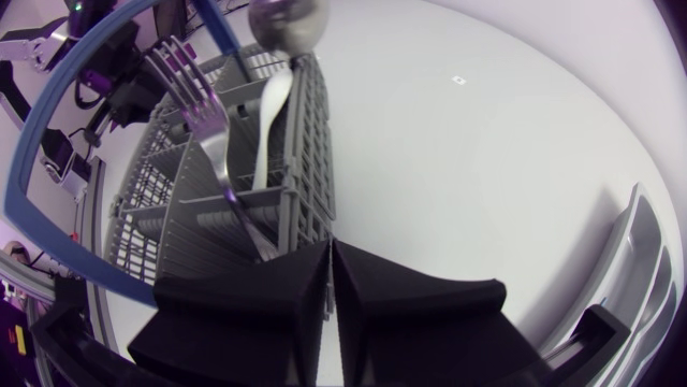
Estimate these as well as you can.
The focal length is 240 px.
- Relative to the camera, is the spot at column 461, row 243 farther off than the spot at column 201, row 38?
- No.
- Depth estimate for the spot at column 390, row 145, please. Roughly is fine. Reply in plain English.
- In this image, the depth of the spot at column 390, row 145 is roughly 253 millimeters.
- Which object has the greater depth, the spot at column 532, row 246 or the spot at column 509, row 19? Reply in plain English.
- Of the spot at column 532, row 246 and the spot at column 509, row 19, the more distant from the viewpoint is the spot at column 509, row 19.
